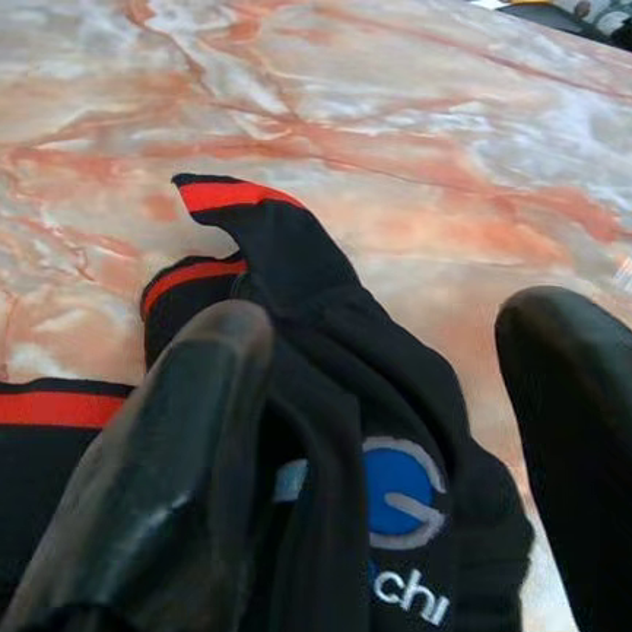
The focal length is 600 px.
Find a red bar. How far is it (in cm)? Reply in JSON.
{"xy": [200, 196], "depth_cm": 23.8}
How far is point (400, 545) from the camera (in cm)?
16.2
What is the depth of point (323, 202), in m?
0.331
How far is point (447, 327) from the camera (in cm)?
27.4
